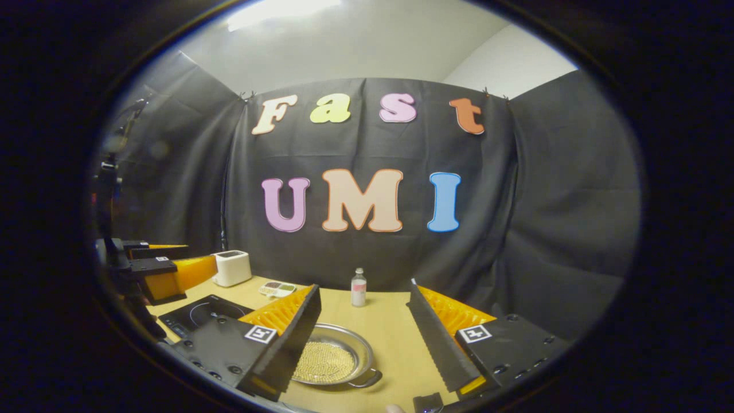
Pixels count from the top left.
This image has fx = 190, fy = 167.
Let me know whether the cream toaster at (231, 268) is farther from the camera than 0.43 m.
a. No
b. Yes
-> b. Yes
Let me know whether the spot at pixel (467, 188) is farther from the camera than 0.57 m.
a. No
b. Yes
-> b. Yes
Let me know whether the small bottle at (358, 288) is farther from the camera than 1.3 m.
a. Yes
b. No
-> b. No
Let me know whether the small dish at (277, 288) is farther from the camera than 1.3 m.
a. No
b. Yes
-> a. No
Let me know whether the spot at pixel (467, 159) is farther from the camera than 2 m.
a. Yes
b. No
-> b. No
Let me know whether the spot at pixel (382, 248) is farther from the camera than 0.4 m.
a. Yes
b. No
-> a. Yes
